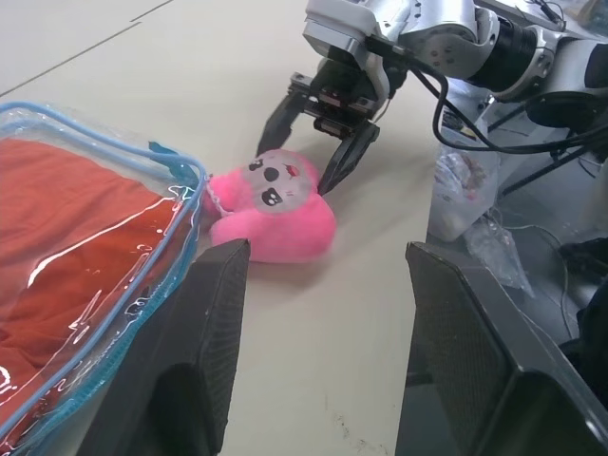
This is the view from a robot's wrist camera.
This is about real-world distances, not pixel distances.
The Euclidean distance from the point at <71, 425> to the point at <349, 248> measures 22cm.
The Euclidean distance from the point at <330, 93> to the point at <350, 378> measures 22cm.
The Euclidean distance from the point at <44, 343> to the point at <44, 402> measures 3cm.
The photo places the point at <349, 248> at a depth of 31cm.
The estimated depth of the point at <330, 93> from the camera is 30cm.
